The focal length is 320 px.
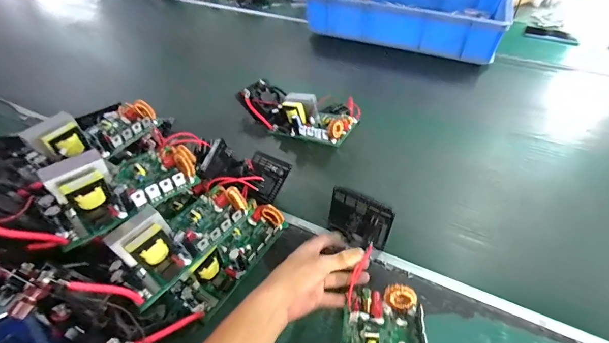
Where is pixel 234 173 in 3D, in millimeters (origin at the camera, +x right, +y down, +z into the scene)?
(-123, 4, 572)

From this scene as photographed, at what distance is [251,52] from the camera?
1.634 metres

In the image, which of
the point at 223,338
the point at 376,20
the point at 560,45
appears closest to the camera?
the point at 223,338

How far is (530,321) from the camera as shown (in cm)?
42.0

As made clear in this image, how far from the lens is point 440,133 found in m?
1.607

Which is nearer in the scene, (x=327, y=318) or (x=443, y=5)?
(x=327, y=318)

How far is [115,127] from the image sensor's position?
1.868ft

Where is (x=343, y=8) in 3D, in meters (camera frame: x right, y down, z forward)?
(0.117, -0.489, 0.968)

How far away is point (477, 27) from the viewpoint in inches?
33.62

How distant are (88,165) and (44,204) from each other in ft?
0.216

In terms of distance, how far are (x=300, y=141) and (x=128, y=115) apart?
320 mm

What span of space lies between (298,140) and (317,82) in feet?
2.286

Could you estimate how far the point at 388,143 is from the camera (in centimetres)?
159.3

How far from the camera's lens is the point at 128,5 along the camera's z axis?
4.634 feet

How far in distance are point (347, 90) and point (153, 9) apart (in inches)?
36.75

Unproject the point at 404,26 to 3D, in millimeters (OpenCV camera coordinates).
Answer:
(297, -431, 950)

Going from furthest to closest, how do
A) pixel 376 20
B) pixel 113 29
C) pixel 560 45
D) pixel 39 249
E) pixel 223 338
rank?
pixel 113 29, pixel 560 45, pixel 376 20, pixel 39 249, pixel 223 338

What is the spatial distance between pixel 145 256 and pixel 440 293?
0.403 m

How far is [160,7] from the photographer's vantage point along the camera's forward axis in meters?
1.453

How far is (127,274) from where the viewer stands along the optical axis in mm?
406

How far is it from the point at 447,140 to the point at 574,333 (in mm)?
1310

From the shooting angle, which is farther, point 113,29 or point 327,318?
point 113,29

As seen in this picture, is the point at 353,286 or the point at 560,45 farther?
the point at 560,45
